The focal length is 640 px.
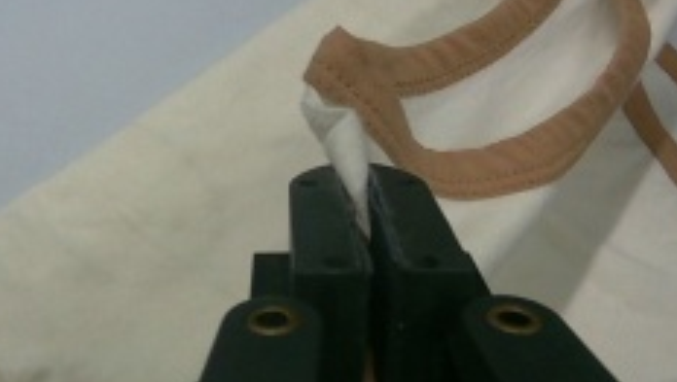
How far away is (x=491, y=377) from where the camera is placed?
0.062 m

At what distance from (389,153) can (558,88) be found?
65mm

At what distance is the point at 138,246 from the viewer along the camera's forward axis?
200 millimetres

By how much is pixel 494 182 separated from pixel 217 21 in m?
0.157

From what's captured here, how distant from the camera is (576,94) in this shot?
7.08 inches

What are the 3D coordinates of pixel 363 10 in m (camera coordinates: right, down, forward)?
(0.011, -0.082, 0.286)

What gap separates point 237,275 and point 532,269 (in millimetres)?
96

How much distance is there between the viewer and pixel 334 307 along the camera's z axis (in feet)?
0.255

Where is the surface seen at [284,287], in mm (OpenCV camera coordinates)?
(-7, 13, 85)

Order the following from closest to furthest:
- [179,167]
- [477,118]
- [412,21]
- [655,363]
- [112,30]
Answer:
[477,118] → [655,363] → [179,167] → [112,30] → [412,21]

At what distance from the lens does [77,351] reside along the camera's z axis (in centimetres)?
17.8

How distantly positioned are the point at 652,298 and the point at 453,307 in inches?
6.32

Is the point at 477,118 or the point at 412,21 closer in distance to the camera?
the point at 477,118

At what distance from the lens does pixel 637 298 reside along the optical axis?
20.9 cm

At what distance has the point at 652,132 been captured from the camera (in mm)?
258

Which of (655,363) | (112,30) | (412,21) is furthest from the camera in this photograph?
(412,21)

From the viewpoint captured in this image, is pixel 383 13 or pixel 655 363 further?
pixel 383 13

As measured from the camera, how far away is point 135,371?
176 mm

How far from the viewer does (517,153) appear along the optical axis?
0.169 m

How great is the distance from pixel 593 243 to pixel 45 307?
17.8 cm

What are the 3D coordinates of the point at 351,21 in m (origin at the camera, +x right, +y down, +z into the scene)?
(0.005, -0.075, 0.280)

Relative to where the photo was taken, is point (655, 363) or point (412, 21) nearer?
point (655, 363)

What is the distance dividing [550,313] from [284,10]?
234mm
